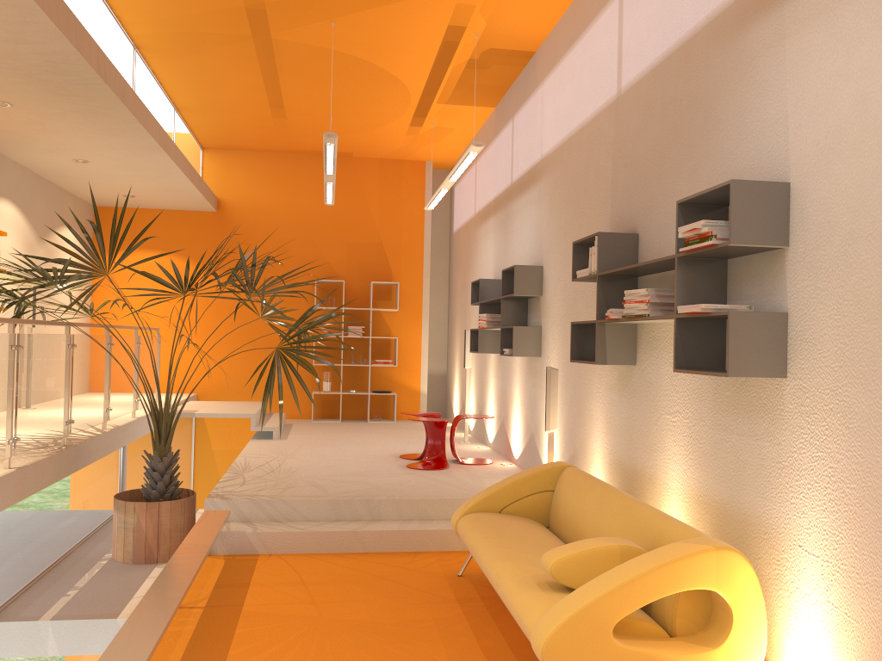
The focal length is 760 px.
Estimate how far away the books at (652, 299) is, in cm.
396.2
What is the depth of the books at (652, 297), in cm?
397.1
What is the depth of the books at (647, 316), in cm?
395.7
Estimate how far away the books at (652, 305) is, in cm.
396.2
